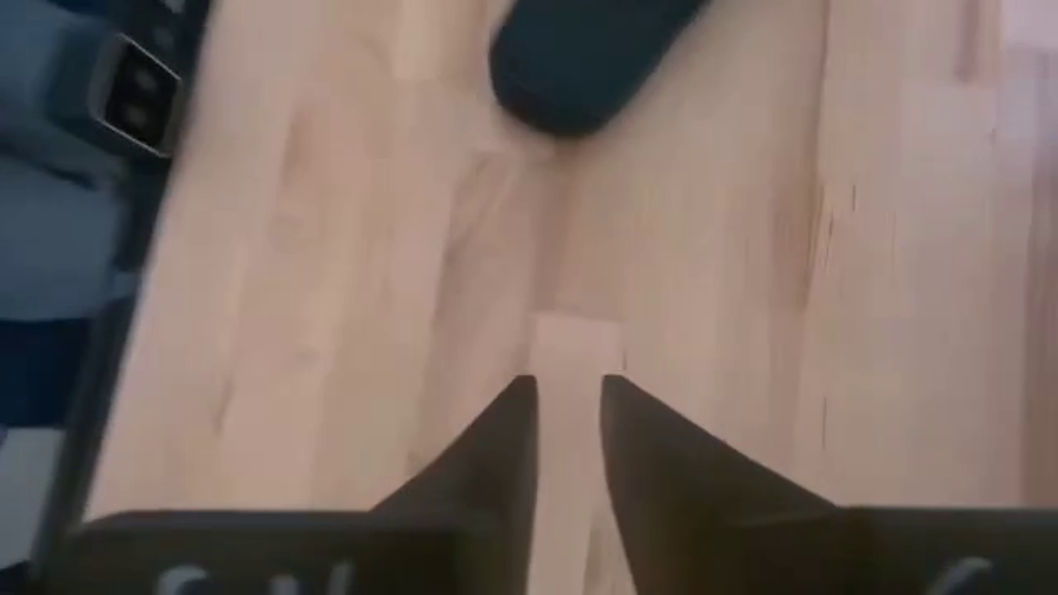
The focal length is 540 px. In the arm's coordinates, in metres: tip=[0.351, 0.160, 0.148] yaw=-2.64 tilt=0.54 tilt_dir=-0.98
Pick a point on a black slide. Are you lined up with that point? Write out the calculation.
Black slide: at (579, 48)
Going straight down, the gripper lands at: (563, 394)
Offset right in the image ≈ 0.007 m
Offset up in the image ≈ 0.165 m
Image right, in the arm's axes = (cos(yaw), sin(yaw)) = (cos(-2.64), sin(-2.64)) = (-0.877, -0.481)
Image up, in the arm's axes = (-sin(yaw), cos(yaw)) = (0.481, -0.877)
Move = offset right × image right + offset up × image up = 0.007 × (-0.877, -0.481) + 0.165 × (0.481, -0.877) = (0.073, -0.148) m
Goal = tip + move = (0.351, 0.160) + (0.073, -0.148) = (0.424, 0.012) m
Distance to move = √(0.073² + (-0.148)²) = 0.165 m
Lined up (within 0.02 m)? 0.165 ≥ 0.02, so no
